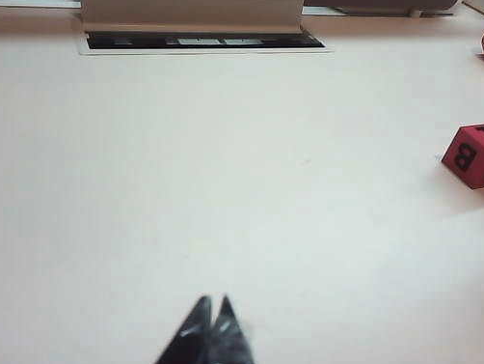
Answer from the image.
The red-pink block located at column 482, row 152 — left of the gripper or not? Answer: No.
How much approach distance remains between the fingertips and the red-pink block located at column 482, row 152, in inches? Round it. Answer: 13 in in the pointing direction.
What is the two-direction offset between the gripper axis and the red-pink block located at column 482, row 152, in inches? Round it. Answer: Shift 10 in right and 6 in down.
